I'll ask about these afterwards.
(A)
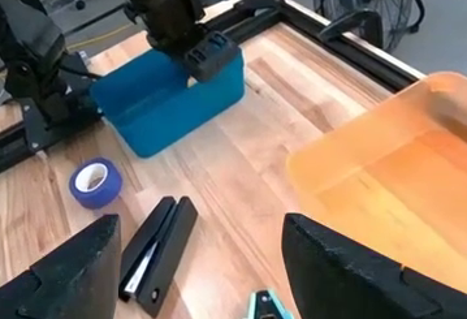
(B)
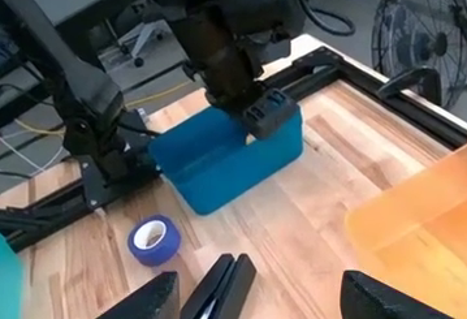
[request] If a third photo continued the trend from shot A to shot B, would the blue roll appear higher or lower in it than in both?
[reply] lower
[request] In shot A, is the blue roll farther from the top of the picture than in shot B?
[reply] no
